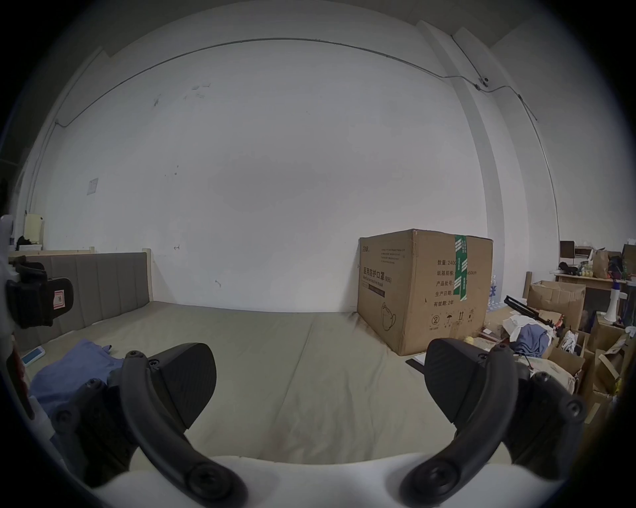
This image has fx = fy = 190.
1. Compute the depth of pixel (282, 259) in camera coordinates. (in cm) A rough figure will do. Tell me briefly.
I'd say 116 centimetres.
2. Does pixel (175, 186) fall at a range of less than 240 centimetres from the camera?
yes
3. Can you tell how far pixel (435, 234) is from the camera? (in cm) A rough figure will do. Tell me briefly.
63 centimetres from the camera.
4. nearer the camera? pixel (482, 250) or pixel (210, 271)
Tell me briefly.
I'd say pixel (482, 250).
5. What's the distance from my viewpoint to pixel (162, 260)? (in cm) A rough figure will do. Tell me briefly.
Looks like 104 centimetres.
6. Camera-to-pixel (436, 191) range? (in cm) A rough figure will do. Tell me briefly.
Estimated at 132 centimetres.
